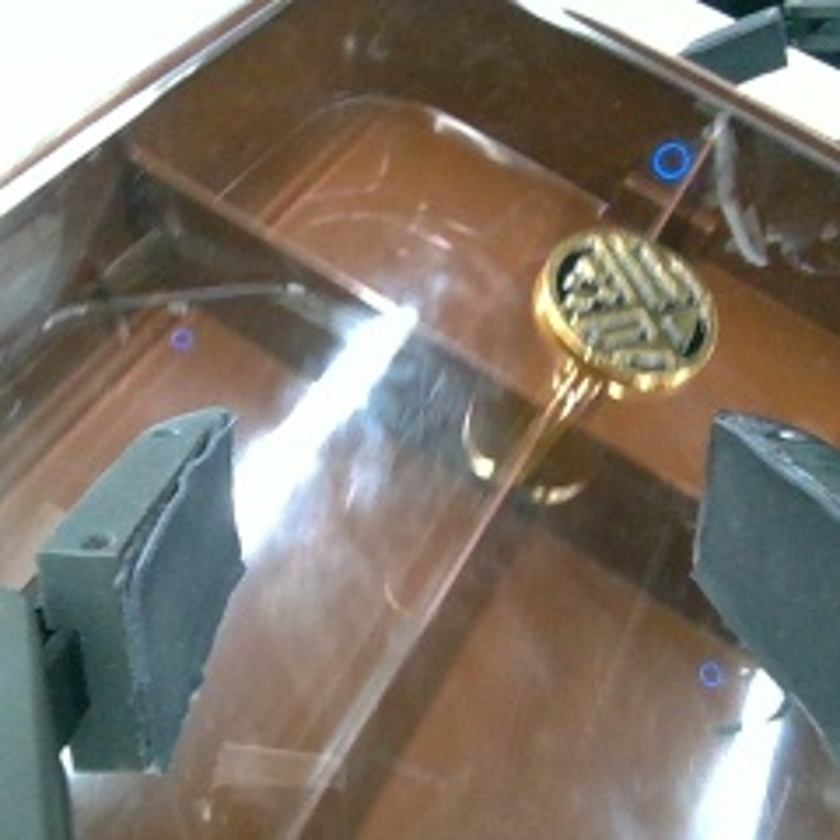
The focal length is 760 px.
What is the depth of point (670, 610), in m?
0.204
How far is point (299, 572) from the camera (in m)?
0.192
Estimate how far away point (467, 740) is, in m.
0.181
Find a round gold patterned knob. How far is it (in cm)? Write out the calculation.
Pixel: (628, 313)
Endpoints: (560, 245), (691, 376)
Apparent size = sqrt((691 - 560)**2 + (376 - 245)**2) = 185 px
Real size ~ 3.2 cm
Depth = focal length * real size / apparent size = 760 * 3.2 / 185 = 13.1 cm
